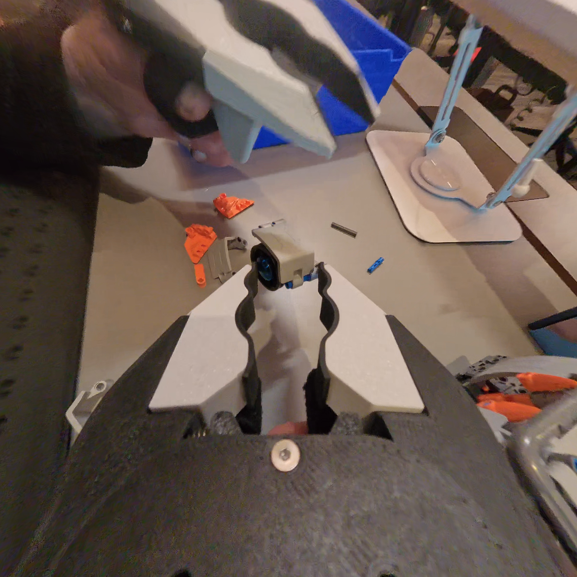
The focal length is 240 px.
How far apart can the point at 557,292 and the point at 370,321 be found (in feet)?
1.11

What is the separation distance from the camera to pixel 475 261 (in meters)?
0.29

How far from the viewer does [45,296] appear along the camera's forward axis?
0.600 feet

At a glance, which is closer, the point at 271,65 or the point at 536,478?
the point at 536,478

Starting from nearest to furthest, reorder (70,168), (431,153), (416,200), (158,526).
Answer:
(158,526), (70,168), (416,200), (431,153)

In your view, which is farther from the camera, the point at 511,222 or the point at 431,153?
the point at 431,153

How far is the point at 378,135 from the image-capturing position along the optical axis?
1.254 ft

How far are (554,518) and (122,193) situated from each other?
36.8cm

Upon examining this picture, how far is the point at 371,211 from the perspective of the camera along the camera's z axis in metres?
0.30

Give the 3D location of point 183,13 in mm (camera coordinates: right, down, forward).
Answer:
(-44, -115, 101)

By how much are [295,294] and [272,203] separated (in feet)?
0.40

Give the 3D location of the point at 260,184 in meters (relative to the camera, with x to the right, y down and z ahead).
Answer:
(-0.034, -0.130, 0.300)

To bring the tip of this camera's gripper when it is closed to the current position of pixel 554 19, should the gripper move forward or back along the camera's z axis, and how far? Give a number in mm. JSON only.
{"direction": "forward", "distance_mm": 24}

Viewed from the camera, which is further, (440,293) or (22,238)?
(440,293)

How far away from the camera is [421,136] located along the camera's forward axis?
39.8 centimetres

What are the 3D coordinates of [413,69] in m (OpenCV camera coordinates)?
(0.279, -0.489, 0.540)

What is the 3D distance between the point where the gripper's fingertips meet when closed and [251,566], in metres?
0.13

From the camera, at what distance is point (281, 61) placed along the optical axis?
0.450ft

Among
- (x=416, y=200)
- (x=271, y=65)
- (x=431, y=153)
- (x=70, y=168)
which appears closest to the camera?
(x=271, y=65)

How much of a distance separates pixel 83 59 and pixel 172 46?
3.93 inches

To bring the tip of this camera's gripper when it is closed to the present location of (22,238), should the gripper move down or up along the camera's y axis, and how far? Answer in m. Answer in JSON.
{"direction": "up", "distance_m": 0.027}

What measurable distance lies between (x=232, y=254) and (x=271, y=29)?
163 millimetres

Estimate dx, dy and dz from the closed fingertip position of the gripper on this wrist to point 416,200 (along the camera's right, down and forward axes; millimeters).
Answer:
(168, -101, 167)

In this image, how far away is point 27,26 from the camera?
0.509 ft

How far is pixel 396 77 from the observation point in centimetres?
50.9

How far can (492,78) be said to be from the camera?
2319 millimetres

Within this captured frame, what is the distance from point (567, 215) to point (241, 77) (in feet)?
1.63
